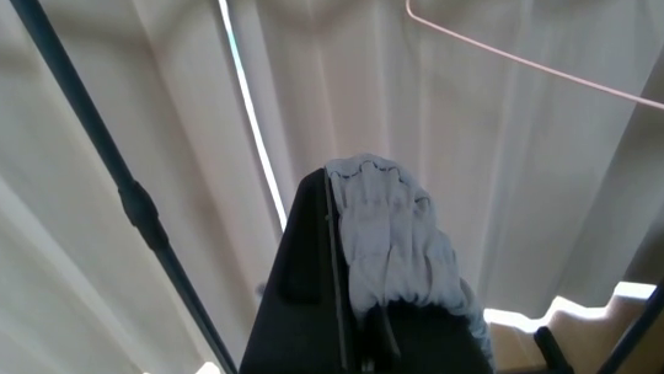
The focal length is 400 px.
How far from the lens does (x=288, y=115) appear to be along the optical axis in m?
0.576

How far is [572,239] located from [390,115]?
0.565 metres

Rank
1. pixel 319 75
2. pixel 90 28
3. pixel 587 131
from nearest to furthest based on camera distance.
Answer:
1. pixel 90 28
2. pixel 319 75
3. pixel 587 131

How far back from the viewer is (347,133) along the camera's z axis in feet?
2.141

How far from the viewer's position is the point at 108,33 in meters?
0.496

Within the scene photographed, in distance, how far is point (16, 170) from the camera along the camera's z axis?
55.4cm

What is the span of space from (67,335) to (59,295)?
0.132m

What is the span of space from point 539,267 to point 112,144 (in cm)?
94.2

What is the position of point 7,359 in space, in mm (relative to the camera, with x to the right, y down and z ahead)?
(-768, 410, 892)

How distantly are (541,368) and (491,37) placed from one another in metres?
0.867

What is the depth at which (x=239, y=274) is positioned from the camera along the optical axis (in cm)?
86.1

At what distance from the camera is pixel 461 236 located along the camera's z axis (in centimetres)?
84.6

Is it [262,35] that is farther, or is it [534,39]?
[534,39]

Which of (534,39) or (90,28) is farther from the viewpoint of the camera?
(534,39)

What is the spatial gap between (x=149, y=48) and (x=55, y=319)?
668mm

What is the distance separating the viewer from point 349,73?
0.580 metres

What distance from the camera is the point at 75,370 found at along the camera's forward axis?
0.946m

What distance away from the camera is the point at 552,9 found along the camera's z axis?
0.575 meters

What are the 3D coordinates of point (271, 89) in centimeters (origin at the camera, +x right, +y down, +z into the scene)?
(-8.2, -13.1, 53.6)

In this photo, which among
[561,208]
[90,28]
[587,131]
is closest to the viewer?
[90,28]

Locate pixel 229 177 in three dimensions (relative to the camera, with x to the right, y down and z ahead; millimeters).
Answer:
(-172, -16, 663)

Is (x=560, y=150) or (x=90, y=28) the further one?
(x=560, y=150)

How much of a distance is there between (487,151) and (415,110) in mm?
157
